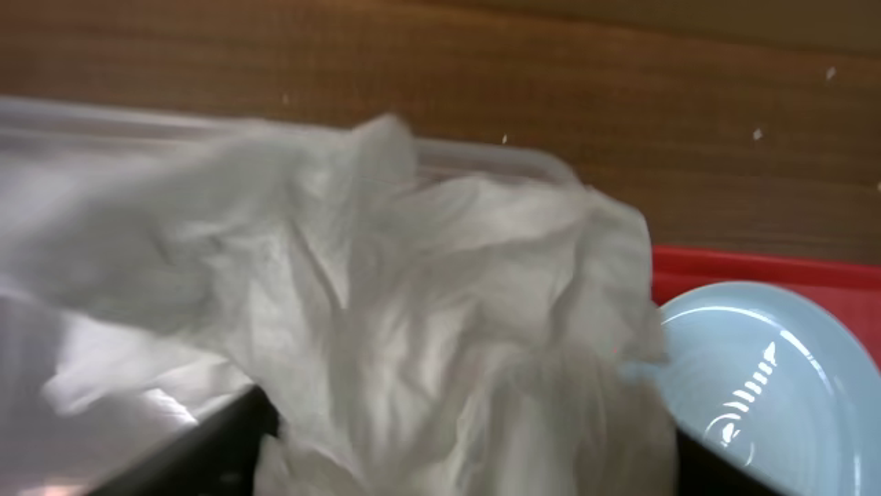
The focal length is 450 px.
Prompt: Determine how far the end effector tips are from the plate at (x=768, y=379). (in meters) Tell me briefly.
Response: Estimated at 0.267 m.

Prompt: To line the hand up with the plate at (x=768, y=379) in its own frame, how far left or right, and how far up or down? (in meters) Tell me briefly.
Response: Go 0.199 m to the right and 0.116 m down.

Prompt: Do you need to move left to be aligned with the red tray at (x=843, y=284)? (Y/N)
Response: N

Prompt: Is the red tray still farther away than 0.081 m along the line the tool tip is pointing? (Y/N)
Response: Y

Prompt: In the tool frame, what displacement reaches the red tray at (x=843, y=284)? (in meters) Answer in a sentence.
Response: Shift 0.261 m to the right, 0.074 m down and 0.178 m forward.

